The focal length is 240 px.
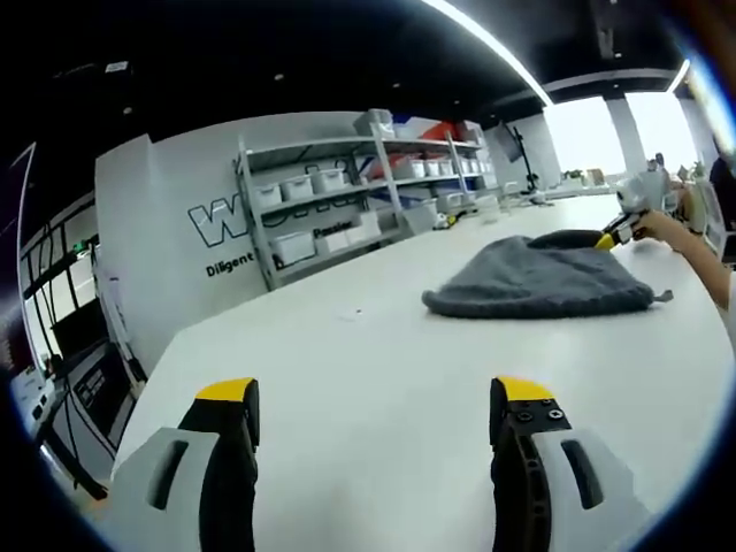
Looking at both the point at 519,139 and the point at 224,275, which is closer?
the point at 519,139

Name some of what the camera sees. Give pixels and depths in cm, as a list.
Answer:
- grey towel [535, 282]: 30.7 cm

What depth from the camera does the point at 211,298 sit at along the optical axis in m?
2.10

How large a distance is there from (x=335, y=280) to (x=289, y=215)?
2.08 m

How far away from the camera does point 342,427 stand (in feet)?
0.59

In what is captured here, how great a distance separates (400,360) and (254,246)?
8.179 feet

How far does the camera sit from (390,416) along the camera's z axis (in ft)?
0.59

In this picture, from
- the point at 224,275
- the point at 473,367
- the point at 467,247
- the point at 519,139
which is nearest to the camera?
the point at 473,367

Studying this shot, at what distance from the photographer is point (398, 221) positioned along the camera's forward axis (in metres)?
2.60

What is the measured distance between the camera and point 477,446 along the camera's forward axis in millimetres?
125

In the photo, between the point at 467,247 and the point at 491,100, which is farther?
the point at 491,100

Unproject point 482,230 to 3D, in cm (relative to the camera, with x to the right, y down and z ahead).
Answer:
(46.8, -19.1, 95.3)

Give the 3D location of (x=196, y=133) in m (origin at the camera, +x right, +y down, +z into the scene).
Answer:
(-1.992, -1.595, 1.847)

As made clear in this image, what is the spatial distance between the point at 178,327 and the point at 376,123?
123.65 inches

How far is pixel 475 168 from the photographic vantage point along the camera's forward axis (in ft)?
12.41

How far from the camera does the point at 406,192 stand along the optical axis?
3.60m

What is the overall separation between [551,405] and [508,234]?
802 millimetres

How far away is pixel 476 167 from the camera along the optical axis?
3.79m
